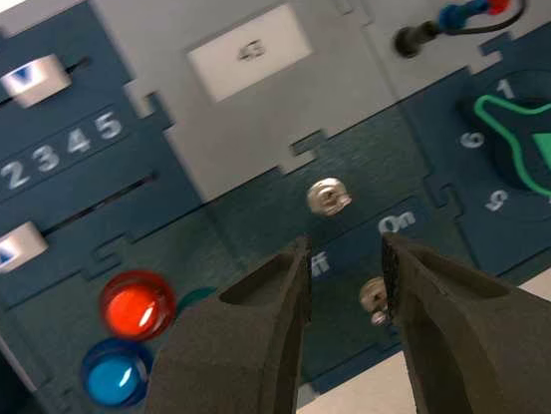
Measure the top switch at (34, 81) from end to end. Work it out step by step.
Actual span ≈ 2.3 cm
Edge pixels: (9, 94), (63, 67)
Span in pixels = √((63 - 9)² + (94 - 67)²) = 60 px
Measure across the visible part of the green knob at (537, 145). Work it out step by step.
Actual span ≈ 3.7 cm
Edge pixels: (533, 190), (541, 106)
Span in pixels = √((541 - 533)² + (190 - 106)²) = 84 px
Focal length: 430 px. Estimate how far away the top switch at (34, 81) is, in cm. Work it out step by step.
Distance = focal length × actual span / span in pixels = 430 × 2.3 / 60 = 16.5 cm
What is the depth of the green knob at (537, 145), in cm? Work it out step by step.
Distance = focal length × actual span / span in pixels = 430 × 3.7 / 84 = 18.9 cm
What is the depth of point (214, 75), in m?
0.188
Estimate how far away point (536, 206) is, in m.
0.211
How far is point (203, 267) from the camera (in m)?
0.196
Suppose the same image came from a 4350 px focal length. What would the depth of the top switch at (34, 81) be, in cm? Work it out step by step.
Distance = focal length × actual span / span in pixels = 4350 × 2.3 / 60 = 166.8 cm
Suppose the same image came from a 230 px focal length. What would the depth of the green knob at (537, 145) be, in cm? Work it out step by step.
Distance = focal length × actual span / span in pixels = 230 × 3.7 / 84 = 10.1 cm
